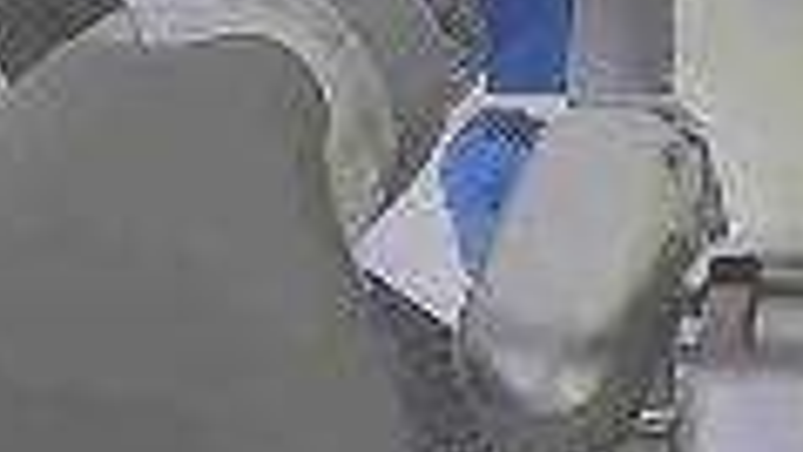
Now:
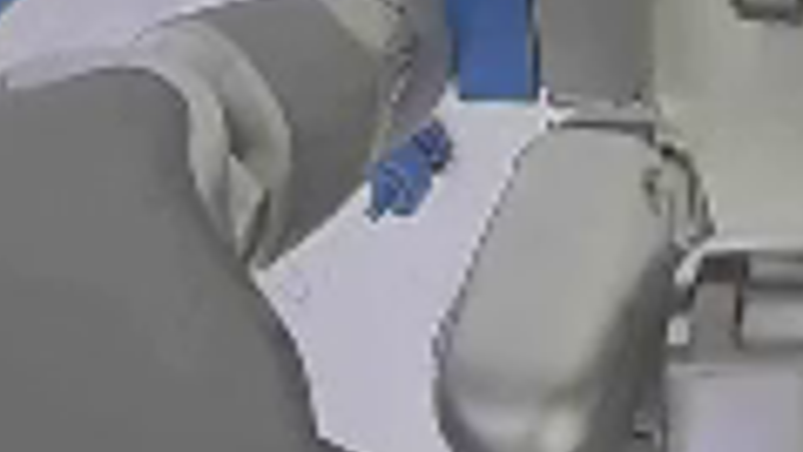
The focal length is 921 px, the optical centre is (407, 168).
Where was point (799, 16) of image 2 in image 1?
out of view
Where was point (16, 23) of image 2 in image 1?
out of view
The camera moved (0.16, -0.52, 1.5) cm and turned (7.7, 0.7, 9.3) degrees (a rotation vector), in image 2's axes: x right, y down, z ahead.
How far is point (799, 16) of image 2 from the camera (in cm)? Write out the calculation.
Same point in image 1: out of view, so can't triangulate
Depth ≈ 11.7 cm
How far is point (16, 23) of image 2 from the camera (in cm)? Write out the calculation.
Same point in image 1: out of view, so can't triangulate
Depth ≈ 25.7 cm
